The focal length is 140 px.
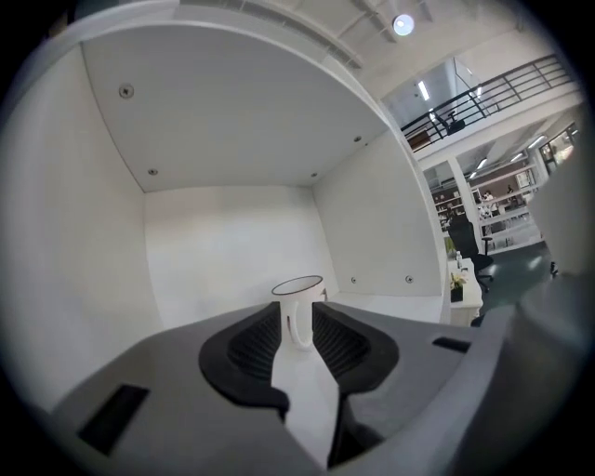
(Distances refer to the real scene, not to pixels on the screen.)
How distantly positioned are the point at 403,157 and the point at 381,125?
0.220 feet

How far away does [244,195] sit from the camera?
0.279 meters

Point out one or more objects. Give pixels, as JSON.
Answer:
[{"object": "cup", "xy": [299, 311]}]

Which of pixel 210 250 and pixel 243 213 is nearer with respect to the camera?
pixel 210 250

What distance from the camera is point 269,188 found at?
31.4 cm

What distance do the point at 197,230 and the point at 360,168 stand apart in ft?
1.108

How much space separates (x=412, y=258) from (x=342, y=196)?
0.647 ft

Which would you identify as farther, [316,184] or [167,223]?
[316,184]

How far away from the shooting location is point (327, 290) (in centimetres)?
34.7

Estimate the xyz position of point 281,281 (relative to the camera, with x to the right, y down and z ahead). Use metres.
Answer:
(-0.032, 0.097, 0.286)

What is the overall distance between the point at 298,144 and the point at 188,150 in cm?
16.4

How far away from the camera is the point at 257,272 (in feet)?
0.865

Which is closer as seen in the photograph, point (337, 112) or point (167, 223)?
point (337, 112)

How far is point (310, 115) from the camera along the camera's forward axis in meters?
0.151

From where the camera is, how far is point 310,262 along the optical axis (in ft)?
1.096

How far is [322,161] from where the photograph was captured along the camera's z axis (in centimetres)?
27.0

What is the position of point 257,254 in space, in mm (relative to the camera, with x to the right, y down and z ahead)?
(-79, 37, 272)

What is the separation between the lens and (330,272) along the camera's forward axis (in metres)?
0.362
